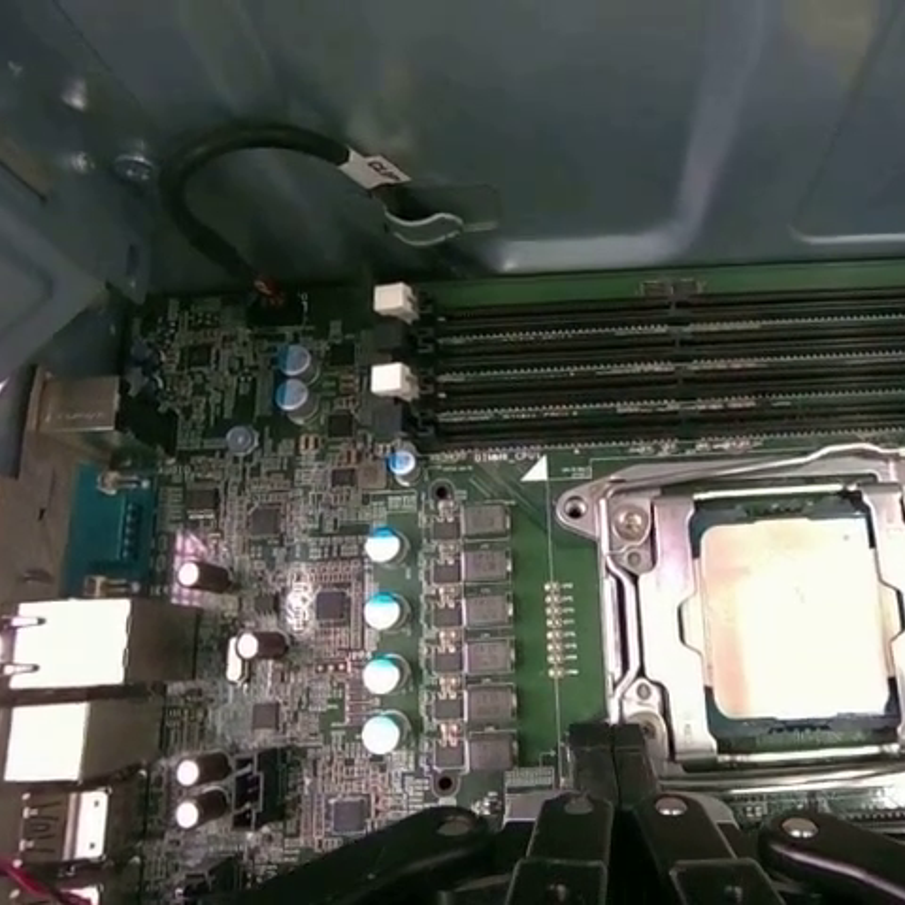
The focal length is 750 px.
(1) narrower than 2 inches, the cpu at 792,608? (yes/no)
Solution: Yes.
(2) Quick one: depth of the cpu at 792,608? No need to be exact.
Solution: 17 centimeters.
